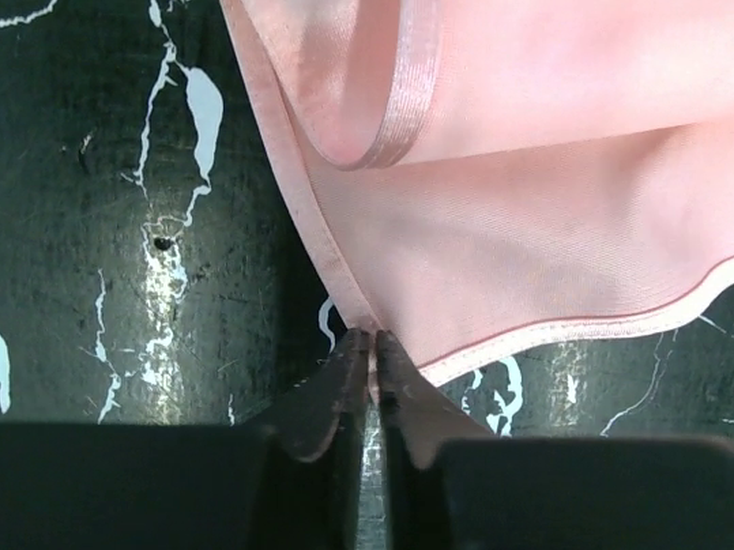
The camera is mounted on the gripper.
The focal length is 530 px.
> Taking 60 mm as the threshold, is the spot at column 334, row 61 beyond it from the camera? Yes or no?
yes
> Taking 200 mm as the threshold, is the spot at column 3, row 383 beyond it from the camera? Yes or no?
no
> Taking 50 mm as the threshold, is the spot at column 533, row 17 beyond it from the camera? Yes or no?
yes
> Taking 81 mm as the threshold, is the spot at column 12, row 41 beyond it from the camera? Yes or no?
yes
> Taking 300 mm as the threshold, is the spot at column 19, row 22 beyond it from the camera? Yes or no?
no
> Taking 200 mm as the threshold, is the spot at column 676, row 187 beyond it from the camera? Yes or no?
no
